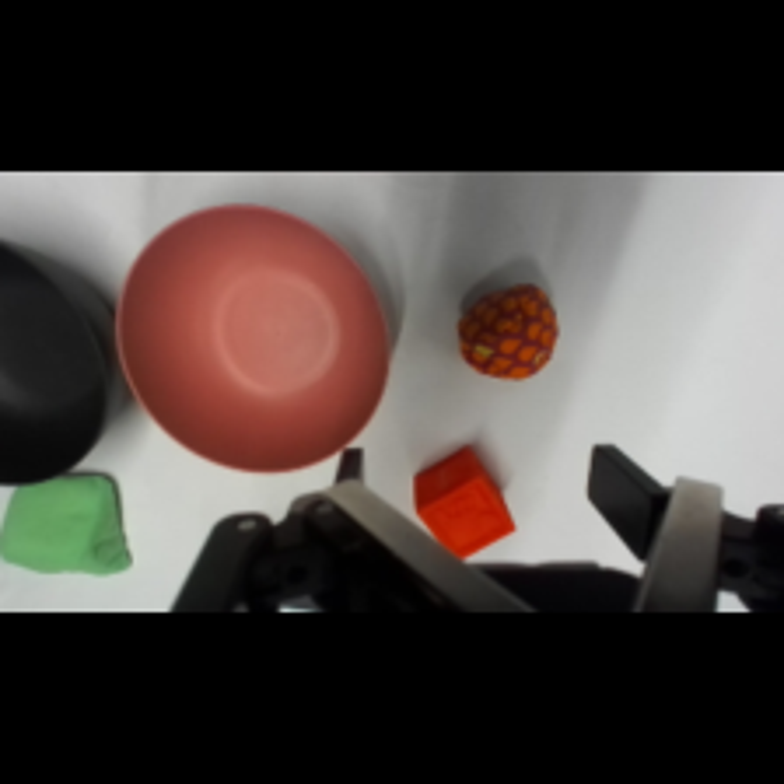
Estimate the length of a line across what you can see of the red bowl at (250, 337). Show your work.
Physical size ≈ 17.4 cm
Edges: (253, 208), (253, 470)
Size in the image = 470 - 208 = 262 px
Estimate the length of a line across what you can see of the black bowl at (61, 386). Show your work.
Physical size ≈ 14.2 cm
Edges: (61, 267), (61, 474)
Size in the image = 474 - 267 = 207 px
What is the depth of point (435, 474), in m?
0.336
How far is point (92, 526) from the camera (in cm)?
35.4
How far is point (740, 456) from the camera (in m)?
0.347
